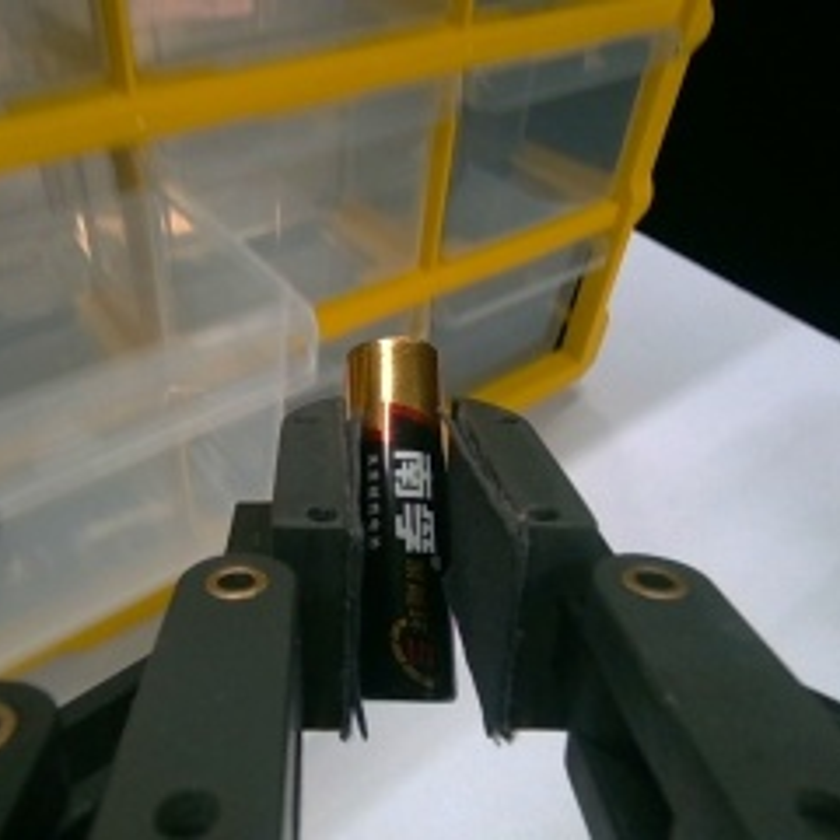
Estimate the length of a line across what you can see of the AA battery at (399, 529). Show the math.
Physical size ≈ 4.3 cm
Opposite edges: (392, 340), (407, 697)
Apparent size = √((407 - 392)² + (697 - 340)²) = 357 px
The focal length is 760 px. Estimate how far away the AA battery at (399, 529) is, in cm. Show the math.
Depth = focal length × physical size / apparent size = 760 × 4.3 / 357 = 9.2 cm
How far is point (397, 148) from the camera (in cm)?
26.9
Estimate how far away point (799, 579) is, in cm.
35.6
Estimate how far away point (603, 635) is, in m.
0.065
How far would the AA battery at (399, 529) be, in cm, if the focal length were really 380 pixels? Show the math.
Depth = focal length × physical size / apparent size = 380 × 4.3 / 357 = 4.6 cm
